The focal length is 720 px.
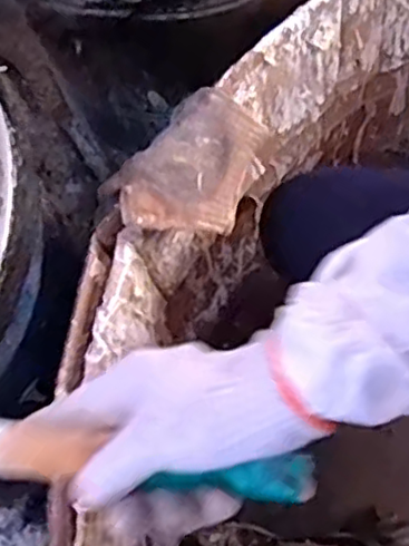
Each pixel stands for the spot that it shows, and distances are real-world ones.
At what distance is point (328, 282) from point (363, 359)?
0.150ft

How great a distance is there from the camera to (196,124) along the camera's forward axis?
0.568m

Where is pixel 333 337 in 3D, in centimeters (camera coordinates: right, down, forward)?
(6.3, 3.1, 35.2)

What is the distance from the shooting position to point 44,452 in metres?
0.426

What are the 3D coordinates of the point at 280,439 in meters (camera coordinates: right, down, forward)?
(0.040, 0.083, 0.378)

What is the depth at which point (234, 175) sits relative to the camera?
587 millimetres

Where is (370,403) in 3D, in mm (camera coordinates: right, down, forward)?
(84, 65, 367)

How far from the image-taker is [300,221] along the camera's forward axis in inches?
27.00

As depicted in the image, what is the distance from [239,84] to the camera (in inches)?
23.53

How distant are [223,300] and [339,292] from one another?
63.7cm

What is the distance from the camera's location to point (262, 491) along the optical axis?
15.84 inches

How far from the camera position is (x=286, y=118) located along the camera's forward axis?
0.715m

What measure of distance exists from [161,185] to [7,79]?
138 millimetres

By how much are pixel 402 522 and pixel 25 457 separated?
2.193 ft

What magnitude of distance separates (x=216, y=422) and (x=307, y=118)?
1.493ft

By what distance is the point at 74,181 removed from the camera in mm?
1213

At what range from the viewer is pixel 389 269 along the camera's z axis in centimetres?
35.4
